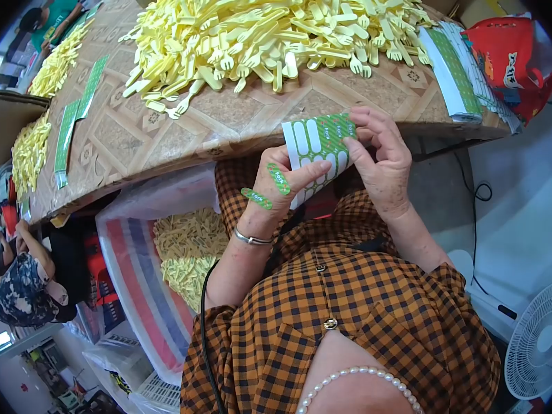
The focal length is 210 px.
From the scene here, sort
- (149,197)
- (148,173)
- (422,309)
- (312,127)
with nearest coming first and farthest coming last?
1. (422,309)
2. (312,127)
3. (148,173)
4. (149,197)

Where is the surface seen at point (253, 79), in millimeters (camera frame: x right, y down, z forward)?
(-42, -238, 345)

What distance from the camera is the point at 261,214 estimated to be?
272 mm

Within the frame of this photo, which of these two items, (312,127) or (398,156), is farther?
(312,127)

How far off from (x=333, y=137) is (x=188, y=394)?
35.0cm

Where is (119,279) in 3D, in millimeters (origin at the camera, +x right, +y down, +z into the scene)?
(-661, 295, 685)

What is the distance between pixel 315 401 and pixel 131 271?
964mm

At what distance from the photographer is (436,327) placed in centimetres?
14.1

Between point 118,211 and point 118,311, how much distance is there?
1.14 metres

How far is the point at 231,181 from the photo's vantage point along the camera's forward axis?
0.50m

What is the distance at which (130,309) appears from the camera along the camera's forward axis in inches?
26.40

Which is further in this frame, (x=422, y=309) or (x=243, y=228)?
(x=243, y=228)

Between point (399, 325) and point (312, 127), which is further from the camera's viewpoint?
point (312, 127)

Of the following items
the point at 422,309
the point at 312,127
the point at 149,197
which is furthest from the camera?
the point at 149,197

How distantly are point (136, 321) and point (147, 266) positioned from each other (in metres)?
0.30

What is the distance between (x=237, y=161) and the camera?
495mm

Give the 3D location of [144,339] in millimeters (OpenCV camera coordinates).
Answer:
(-570, 560, 654)

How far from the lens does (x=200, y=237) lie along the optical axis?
1001 mm

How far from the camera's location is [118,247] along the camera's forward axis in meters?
0.74

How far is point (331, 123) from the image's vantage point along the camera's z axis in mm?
245

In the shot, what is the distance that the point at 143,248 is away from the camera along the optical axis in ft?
2.97

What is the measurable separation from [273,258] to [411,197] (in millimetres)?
1091

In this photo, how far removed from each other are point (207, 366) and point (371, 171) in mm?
296
